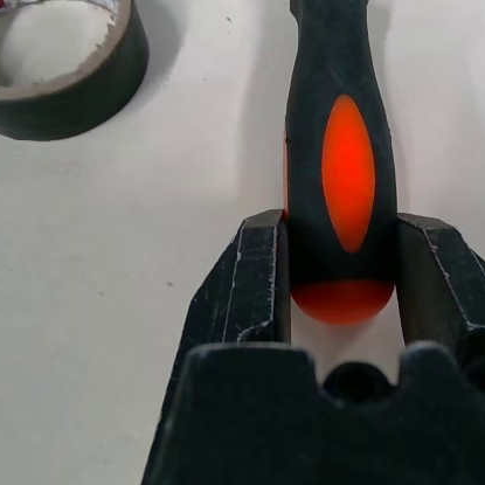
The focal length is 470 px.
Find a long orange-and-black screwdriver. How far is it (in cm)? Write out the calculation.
Pixel: (333, 145)
Opposite edges: (286, 133), (389, 133)
Span in pixels = 389 - 286 = 103 px
True span ~ 2.3 cm
Depth = focal length * true span / span in pixels = 470 * 2.3 / 103 = 10.5 cm
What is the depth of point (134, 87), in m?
0.124
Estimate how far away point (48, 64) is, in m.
0.125
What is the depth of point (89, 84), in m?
0.113
